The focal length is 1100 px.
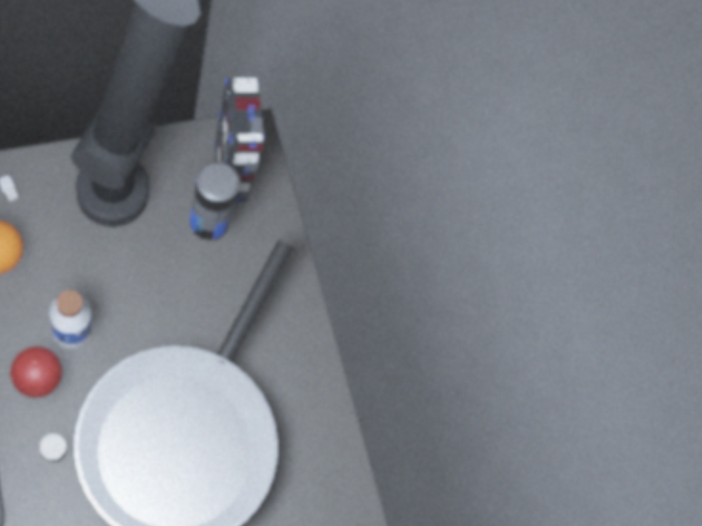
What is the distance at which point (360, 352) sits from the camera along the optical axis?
2444 millimetres

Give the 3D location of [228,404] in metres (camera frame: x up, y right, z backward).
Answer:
(-0.176, -0.152, -1.369)

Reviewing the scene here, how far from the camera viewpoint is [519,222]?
8.672ft

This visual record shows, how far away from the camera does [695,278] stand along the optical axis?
2.680 m

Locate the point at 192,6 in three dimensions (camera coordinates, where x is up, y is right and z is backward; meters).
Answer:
(0.218, -0.134, -0.926)

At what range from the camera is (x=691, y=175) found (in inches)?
109.67

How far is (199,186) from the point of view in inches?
52.37

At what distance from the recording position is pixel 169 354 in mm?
1343

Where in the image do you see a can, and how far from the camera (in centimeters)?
[213, 201], 133.4 centimeters

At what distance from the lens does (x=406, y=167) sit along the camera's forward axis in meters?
2.639

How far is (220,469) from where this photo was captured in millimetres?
1337

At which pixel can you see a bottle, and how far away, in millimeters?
(71, 320), 1284 millimeters
